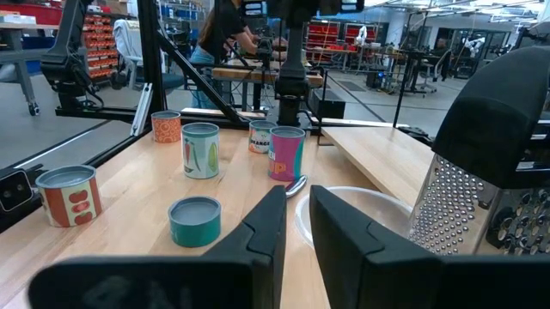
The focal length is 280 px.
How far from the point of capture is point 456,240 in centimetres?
18.7

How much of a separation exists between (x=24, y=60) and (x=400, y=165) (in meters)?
4.128

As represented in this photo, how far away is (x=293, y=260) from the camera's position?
0.325 m

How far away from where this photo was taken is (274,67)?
1.848m

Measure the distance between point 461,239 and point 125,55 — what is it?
319.5cm

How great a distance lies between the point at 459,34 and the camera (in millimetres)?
3834

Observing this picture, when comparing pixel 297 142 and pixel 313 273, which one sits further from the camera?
pixel 297 142

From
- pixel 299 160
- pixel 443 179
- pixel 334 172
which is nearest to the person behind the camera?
pixel 443 179

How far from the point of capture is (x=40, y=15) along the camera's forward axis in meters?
2.979

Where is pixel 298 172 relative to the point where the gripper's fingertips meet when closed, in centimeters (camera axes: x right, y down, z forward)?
(3.5, 1.6, 40.2)

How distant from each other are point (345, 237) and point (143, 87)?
774mm

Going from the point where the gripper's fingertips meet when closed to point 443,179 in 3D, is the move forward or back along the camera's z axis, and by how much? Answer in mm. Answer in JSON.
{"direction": "forward", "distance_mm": 81}

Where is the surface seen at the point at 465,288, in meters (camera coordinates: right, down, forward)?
(0.024, 0.017, 0.034)

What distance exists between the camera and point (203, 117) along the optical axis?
0.803 m

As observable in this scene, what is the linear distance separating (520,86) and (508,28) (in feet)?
15.764

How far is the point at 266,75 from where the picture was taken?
1.816 m

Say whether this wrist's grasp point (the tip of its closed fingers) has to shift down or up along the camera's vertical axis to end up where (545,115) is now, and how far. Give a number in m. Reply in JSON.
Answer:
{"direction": "up", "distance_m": 0.038}

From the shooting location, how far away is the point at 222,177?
50.4cm

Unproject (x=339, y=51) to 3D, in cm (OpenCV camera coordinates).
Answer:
(98.6, -153.9, 418.1)

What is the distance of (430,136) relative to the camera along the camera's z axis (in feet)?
2.462

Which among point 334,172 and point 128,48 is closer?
point 334,172

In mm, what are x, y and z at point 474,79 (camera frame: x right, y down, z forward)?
(123, -46, 168)

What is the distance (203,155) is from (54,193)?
20.8cm

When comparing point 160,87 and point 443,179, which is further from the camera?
point 160,87

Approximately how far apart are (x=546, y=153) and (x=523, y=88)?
0.036 m

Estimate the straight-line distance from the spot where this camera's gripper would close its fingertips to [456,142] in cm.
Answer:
12.7

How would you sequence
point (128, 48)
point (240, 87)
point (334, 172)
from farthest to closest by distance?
1. point (128, 48)
2. point (240, 87)
3. point (334, 172)
